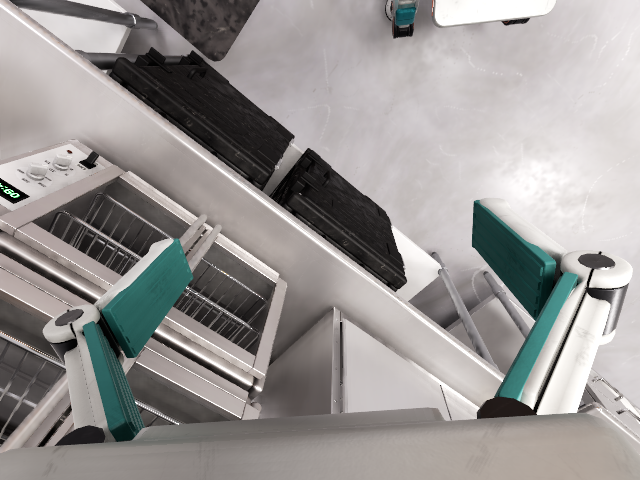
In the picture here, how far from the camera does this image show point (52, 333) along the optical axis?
0.11m

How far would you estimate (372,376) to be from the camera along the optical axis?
2.415ft

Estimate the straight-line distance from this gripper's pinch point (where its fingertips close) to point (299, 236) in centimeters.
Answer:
63.0

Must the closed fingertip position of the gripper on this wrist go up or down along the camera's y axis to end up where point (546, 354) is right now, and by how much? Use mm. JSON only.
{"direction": "down", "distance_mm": 25}

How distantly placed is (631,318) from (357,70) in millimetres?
2065

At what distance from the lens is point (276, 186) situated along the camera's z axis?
4.966 feet

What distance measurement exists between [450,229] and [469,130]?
0.49 m

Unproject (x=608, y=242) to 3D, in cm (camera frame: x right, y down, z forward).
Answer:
(147.5, 1.3, 175.1)

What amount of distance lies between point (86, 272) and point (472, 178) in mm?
1598

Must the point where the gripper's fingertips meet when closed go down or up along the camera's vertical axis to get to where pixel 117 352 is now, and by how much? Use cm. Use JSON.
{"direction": "down", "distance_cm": 4.2}

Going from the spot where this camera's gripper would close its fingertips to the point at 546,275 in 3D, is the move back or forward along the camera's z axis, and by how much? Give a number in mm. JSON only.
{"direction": "back", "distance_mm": 63}

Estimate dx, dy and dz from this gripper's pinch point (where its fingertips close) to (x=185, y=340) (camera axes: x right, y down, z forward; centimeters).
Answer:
(-21.2, 15.7, 36.4)

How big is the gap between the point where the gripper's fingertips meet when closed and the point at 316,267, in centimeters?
66.8

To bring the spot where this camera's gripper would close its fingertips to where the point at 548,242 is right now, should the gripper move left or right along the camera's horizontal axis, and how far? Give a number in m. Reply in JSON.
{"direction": "right", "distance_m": 0.076}

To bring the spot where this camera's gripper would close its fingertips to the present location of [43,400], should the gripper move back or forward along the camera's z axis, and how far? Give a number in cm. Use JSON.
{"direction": "forward", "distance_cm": 14.7}

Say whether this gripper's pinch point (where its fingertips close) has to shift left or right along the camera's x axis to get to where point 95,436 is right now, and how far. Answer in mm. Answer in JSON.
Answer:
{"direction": "left", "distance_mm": 41}

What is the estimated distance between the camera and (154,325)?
14.6cm

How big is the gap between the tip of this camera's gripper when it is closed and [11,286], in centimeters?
44.2

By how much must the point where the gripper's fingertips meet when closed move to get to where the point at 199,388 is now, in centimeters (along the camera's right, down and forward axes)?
(-16.9, 20.6, 30.3)

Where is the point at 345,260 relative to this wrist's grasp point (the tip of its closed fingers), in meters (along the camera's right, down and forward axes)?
(0.060, 0.049, 0.658)
